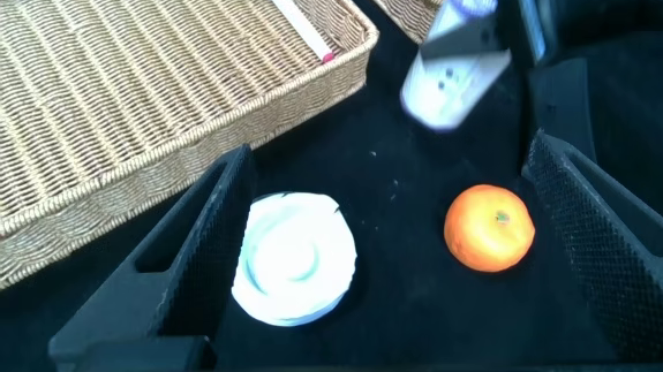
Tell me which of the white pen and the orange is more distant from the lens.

The white pen

